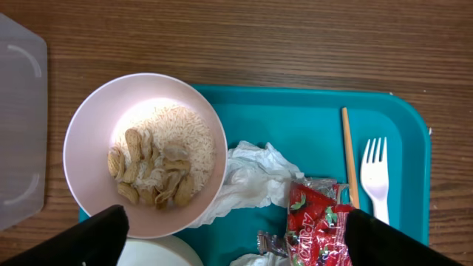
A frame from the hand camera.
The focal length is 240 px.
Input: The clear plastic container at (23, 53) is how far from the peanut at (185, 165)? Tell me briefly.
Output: 15.9 cm or so.
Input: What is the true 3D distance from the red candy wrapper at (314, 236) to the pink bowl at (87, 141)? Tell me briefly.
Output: I get 18.5 cm.
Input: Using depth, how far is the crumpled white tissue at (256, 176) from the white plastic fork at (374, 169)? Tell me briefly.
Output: It's about 10.9 cm.
